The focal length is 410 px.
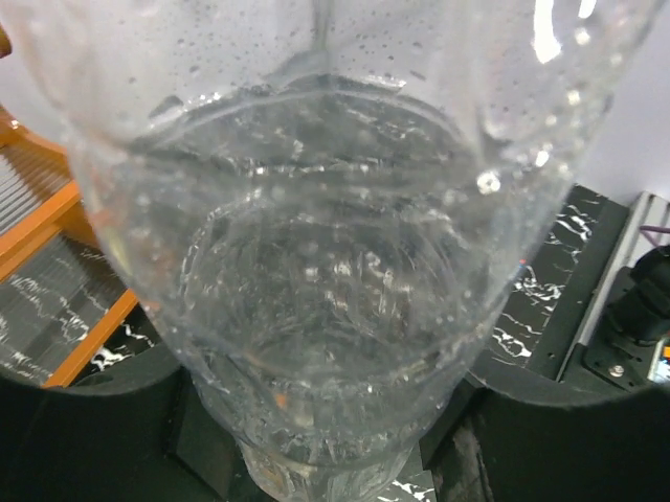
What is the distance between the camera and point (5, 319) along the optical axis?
488 millimetres

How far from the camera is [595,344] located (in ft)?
1.678

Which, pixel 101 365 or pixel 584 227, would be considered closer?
pixel 101 365

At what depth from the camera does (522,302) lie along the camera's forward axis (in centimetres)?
55.6

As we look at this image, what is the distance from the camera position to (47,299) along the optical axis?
0.508m

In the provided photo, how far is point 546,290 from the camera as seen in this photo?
1.877ft

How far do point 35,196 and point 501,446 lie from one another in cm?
53.0

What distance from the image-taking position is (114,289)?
0.524 m

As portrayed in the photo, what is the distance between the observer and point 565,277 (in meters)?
0.590

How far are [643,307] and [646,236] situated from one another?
0.727 feet

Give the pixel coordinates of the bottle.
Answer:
(335, 263)

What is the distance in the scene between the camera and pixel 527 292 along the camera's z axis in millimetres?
566

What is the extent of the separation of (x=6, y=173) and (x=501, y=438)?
56.8 cm

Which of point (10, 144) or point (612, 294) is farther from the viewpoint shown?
point (612, 294)

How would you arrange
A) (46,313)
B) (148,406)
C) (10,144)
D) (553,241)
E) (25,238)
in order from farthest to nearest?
(553,241) → (46,313) → (10,144) → (25,238) → (148,406)

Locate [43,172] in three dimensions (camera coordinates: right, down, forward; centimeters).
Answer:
(-32.8, -9.3, 45.2)

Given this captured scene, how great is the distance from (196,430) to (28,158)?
502 millimetres

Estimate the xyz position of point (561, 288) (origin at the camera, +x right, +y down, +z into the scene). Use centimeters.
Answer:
(32.1, 4.8, 57.8)
